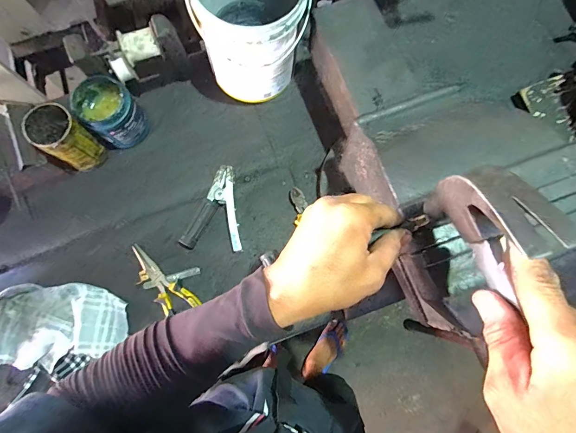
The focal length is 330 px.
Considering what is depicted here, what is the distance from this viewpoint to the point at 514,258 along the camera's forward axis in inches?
8.48

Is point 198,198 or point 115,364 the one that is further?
point 198,198

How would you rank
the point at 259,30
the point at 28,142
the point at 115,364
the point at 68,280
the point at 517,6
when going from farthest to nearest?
the point at 517,6 > the point at 68,280 > the point at 28,142 > the point at 259,30 > the point at 115,364

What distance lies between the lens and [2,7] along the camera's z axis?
85.4cm

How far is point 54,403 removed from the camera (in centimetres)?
26.7

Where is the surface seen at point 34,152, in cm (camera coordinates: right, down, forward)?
(-40.9, -10.3, 53.6)

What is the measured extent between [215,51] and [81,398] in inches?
19.26

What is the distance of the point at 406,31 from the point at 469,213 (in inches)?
24.06

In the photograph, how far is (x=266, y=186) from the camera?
618 mm

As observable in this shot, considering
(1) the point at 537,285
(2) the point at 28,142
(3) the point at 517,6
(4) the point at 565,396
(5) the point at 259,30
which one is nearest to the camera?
(4) the point at 565,396

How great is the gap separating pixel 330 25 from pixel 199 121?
0.965ft

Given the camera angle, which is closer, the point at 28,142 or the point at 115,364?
the point at 115,364

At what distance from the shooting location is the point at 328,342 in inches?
52.10

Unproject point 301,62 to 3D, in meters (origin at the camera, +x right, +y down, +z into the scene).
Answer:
(0.028, -0.310, 0.672)

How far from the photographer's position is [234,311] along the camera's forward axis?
27.0 centimetres

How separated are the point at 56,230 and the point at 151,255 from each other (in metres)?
0.19

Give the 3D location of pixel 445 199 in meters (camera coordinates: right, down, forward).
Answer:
(0.118, -0.013, 0.248)

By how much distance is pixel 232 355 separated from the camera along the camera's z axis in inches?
11.35

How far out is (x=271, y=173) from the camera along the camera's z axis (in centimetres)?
62.2

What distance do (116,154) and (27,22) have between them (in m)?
0.63

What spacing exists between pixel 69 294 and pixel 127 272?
0.336 ft

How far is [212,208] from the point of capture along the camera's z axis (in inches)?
23.19

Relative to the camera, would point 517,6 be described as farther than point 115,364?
Yes
